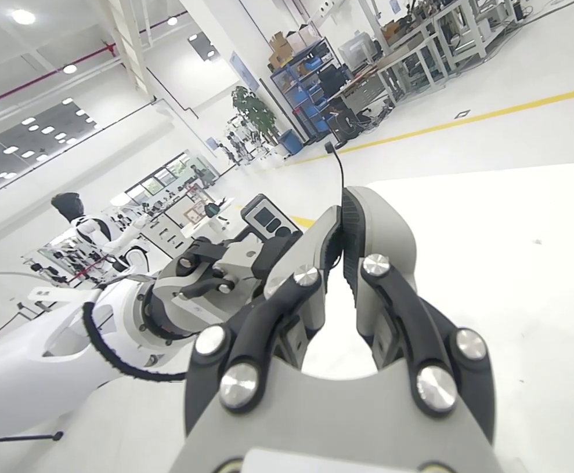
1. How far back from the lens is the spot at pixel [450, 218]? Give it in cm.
~44.0 cm
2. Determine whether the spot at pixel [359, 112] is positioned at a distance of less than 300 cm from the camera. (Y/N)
N
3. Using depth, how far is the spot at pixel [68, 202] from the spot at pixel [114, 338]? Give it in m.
~2.741 m
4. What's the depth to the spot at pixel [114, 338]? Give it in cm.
~29.3 cm
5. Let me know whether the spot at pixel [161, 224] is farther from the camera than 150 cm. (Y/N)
Y
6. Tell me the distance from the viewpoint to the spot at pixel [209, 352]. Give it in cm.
~7.7 cm
